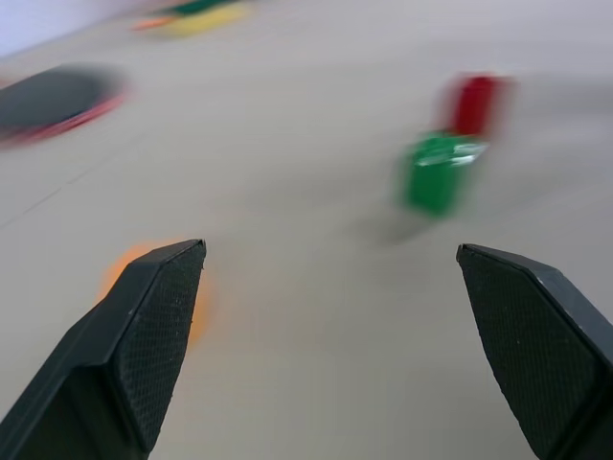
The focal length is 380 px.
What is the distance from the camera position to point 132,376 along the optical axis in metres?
0.06

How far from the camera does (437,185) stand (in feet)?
0.74

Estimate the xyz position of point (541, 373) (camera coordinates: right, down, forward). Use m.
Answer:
(0.043, 0.026, 0.068)

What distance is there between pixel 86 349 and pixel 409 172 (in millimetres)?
209

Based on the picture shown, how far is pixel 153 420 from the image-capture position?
0.07 m

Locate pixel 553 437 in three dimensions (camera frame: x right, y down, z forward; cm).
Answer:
(4.3, 3.6, 6.5)

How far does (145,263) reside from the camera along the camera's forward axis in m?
0.08

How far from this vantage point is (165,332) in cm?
7.4

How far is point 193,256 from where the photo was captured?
0.308 ft

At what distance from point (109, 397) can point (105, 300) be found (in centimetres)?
1.7

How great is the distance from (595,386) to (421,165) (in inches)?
7.05

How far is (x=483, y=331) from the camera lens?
89mm

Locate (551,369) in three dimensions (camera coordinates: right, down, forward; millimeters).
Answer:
(43, 24, 66)

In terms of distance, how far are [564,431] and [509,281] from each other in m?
0.03

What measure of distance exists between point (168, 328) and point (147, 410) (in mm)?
15

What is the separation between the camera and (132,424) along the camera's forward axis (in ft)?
0.20

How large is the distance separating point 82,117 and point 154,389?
0.43 meters

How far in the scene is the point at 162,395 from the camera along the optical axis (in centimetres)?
7.2
